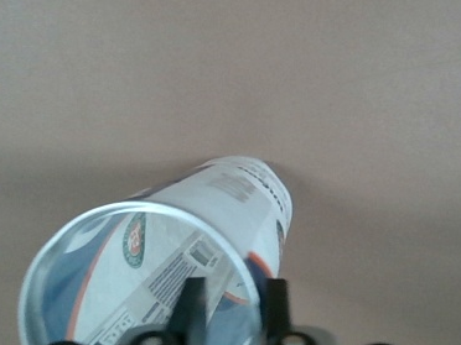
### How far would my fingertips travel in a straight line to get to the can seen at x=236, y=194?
5.4 centimetres.

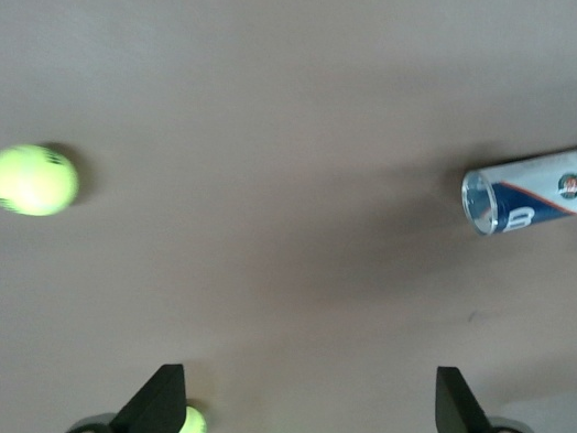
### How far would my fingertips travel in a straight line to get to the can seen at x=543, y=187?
38.0 centimetres.

